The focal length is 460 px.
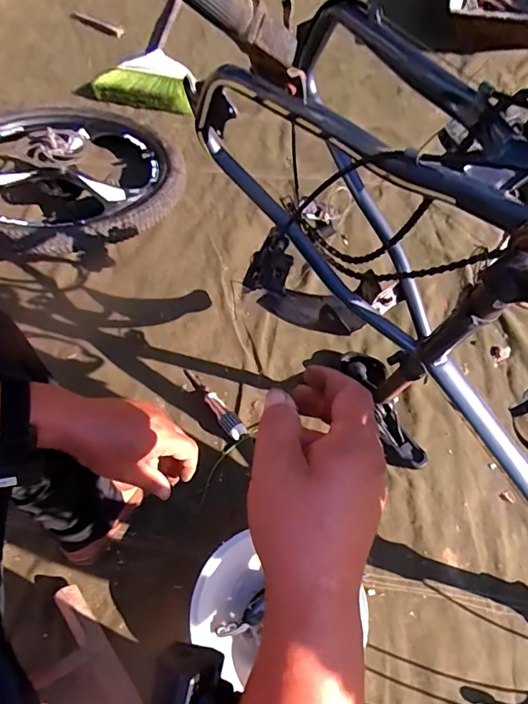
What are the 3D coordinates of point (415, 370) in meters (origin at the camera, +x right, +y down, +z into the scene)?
(0.197, 0.029, 0.594)

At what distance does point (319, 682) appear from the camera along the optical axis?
0.185 meters

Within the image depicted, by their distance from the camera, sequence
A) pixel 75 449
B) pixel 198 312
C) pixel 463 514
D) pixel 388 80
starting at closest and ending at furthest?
pixel 75 449
pixel 463 514
pixel 198 312
pixel 388 80

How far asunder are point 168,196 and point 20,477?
30.56 inches

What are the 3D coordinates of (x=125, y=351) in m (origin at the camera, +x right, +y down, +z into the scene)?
(-0.283, 0.008, 0.967)

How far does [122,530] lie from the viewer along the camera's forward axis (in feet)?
2.537

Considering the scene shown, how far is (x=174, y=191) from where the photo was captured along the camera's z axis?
108.5 centimetres

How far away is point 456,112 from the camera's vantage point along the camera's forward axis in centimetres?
38.7

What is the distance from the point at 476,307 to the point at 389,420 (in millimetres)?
408

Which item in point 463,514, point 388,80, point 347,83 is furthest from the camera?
point 347,83

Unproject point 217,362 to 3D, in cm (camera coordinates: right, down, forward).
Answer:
(-9.1, 3.0, 92.7)

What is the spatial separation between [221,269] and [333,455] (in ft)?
2.717

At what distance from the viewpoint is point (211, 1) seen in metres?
0.299

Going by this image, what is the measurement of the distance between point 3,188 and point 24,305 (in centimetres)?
29.8

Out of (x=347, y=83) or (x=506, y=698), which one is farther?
(x=347, y=83)

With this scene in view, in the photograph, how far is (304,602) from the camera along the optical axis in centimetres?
20.3

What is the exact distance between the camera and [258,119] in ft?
4.067

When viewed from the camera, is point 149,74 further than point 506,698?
Yes

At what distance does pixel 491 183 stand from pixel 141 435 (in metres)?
0.350

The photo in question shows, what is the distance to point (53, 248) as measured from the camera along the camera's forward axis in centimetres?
96.7

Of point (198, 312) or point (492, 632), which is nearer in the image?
point (492, 632)

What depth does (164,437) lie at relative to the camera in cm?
44.2

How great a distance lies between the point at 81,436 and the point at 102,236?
661 millimetres
